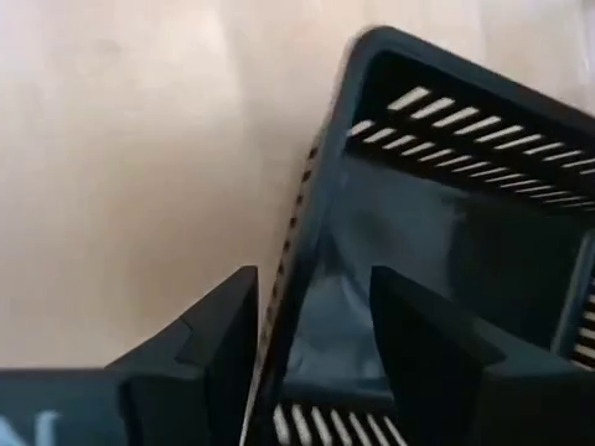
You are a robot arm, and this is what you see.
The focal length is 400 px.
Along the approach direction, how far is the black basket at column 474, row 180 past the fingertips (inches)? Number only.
2.1
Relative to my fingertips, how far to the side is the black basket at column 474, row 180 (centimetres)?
right by 6.3
